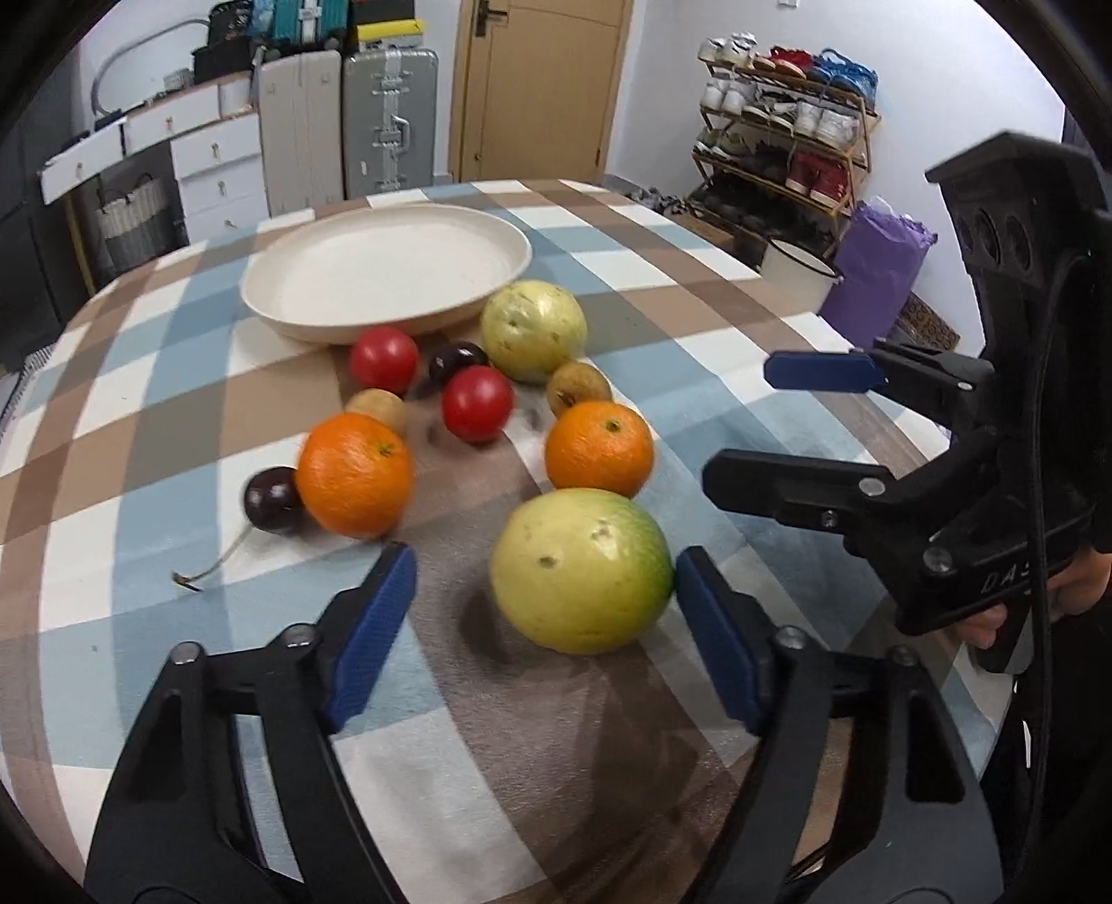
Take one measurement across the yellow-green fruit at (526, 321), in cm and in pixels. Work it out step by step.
Physical span ≈ 5.4 cm
Opposite edges: (502, 288), (559, 365)
Apparent span = √((559 − 502)² + (365 − 288)²) = 96 px
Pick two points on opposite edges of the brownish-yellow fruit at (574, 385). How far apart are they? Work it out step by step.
Physical span ≈ 3.2 cm
Opposite edges: (546, 395), (605, 376)
Apparent span = √((605 − 546)² + (395 − 376)²) = 62 px
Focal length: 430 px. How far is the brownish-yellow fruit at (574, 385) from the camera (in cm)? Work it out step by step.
Distance from the camera = focal length × physical span / apparent span = 430 × 3.2 / 62 = 22.2 cm
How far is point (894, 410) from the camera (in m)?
0.31
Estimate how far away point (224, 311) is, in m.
0.29
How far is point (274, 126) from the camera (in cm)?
116.3
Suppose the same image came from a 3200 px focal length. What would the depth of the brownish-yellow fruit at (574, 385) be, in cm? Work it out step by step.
Distance from the camera = focal length × physical span / apparent span = 3200 × 3.2 / 62 = 165.2 cm
